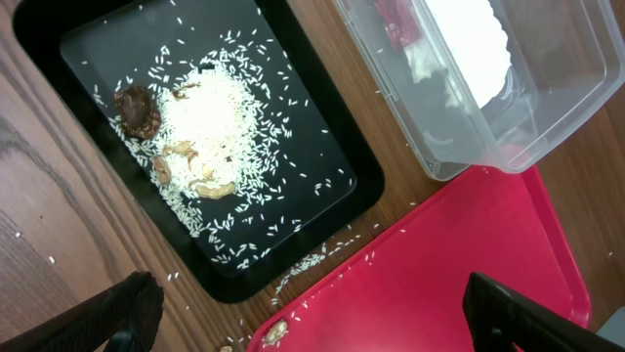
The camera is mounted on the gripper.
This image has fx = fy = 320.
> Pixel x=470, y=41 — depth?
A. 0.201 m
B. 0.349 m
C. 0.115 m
B. 0.349 m
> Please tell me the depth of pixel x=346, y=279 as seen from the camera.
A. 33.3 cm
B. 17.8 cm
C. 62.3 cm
A. 33.3 cm
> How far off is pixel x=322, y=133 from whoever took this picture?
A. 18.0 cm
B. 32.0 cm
B. 32.0 cm
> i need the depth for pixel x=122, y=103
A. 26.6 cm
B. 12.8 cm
A. 26.6 cm
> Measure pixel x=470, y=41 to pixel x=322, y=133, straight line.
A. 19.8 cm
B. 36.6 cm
A. 19.8 cm
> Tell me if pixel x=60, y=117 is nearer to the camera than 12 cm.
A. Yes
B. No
B. No
